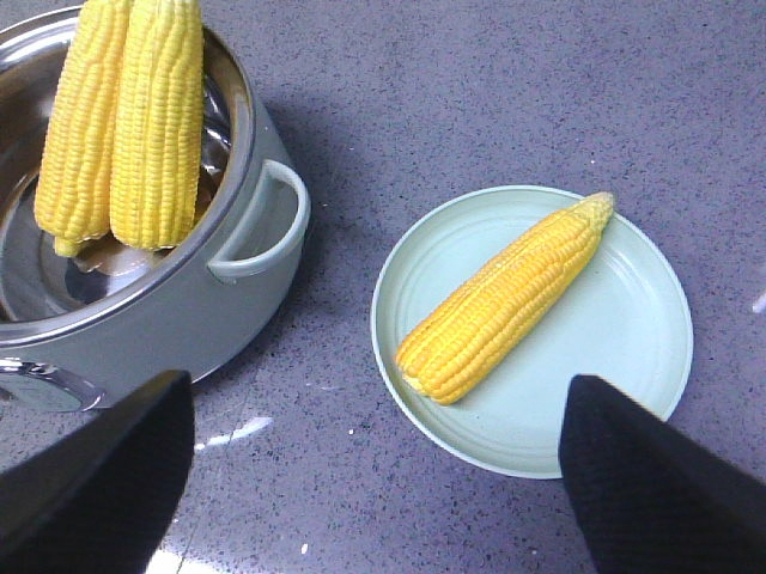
How far does the TCP still need to travel forward to reach the level of the green plate at (618, 328), in mm? A rough figure will do. Leave out the unit.
242
Robot, is the corn at (461, 341) under 400 mm from your finger tips?
yes
How far does the green plate at (618, 328) sit to either side of the jaws, in mm? A rough figure will do. Leave out the unit. Use signs: + is right.
153
